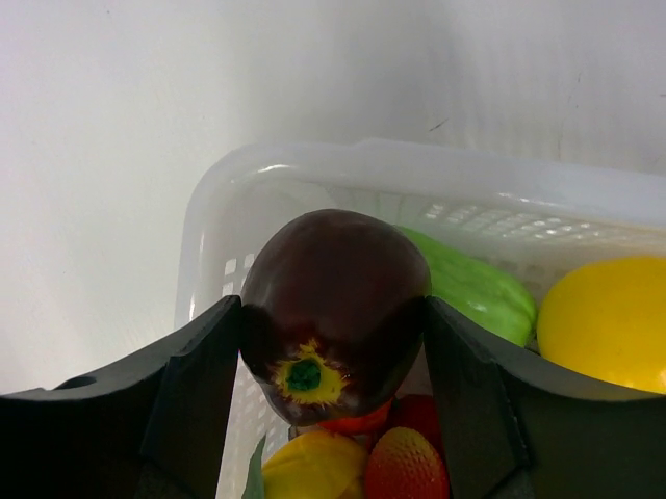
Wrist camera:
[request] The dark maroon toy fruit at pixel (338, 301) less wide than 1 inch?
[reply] No
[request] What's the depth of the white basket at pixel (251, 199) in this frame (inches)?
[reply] 6.1
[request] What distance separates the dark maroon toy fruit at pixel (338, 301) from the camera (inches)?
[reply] 4.9
